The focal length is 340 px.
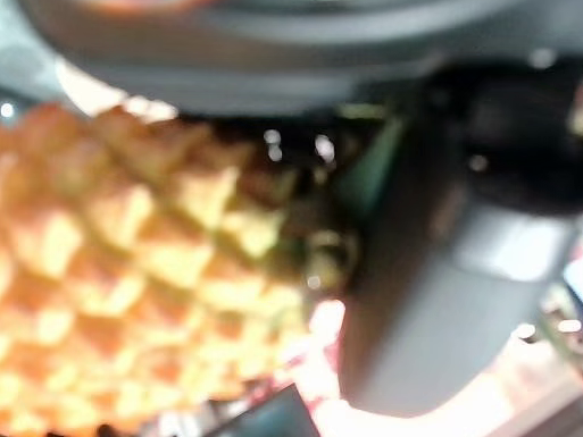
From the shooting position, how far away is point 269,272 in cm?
9.0

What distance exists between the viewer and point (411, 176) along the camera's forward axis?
6.5 centimetres

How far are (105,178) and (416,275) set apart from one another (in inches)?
2.95

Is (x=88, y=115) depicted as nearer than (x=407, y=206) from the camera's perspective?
No

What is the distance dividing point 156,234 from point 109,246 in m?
0.011

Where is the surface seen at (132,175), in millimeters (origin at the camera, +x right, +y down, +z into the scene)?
(-38, -10, 87)

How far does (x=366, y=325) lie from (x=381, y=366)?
0.010 metres

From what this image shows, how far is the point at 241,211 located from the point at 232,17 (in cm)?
4.4

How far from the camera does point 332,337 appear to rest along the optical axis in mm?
96

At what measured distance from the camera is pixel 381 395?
0.084 m

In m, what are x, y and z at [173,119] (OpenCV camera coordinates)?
(-0.030, -0.025, 0.092)

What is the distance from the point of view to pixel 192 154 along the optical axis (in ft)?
0.289

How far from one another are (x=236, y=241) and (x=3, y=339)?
0.205ft

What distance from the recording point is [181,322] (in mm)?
90

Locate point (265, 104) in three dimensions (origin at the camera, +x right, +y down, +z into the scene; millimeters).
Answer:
(-5, -24, 74)

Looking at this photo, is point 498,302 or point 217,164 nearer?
point 498,302

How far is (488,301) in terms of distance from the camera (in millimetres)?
59

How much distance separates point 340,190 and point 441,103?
35mm

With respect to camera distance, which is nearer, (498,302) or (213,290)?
(498,302)

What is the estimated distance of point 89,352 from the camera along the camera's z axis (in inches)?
3.63

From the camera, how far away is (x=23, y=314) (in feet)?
0.289
